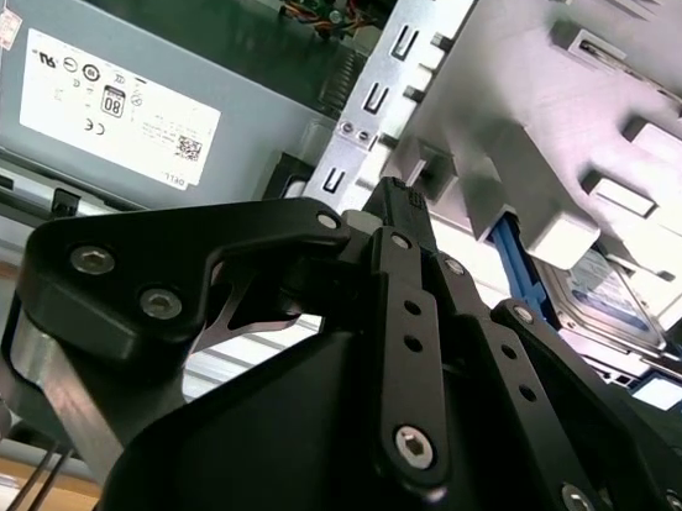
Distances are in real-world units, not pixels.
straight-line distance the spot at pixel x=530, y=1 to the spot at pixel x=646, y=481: 31 cm
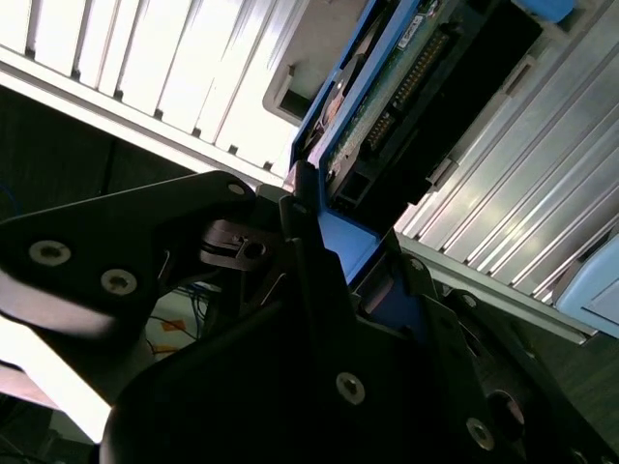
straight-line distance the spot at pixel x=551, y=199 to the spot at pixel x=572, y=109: 10 cm
